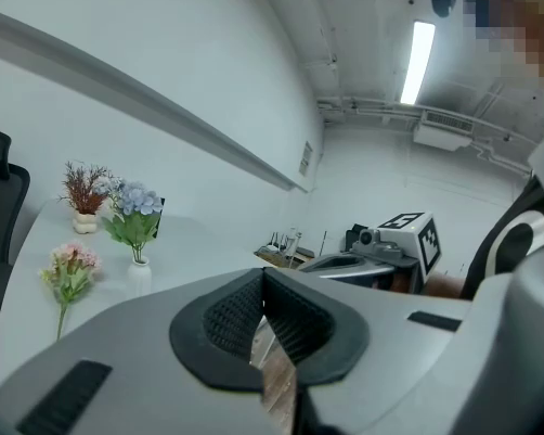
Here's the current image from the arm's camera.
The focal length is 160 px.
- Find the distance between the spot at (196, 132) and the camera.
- Somewhere near 1059 millimeters.
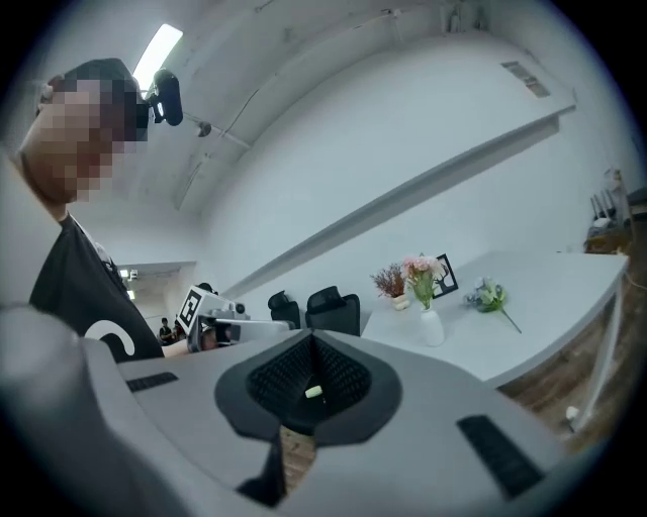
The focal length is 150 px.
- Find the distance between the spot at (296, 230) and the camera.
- Somewhere near 1386 millimeters.
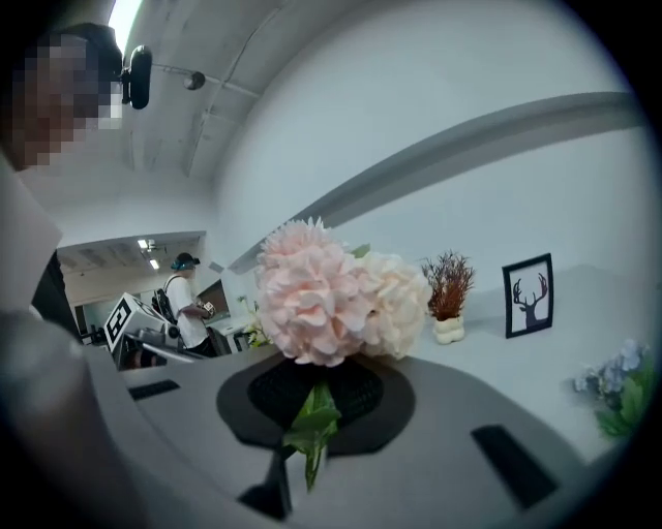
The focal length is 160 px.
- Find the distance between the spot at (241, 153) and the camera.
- Somewhere near 1430 millimeters.
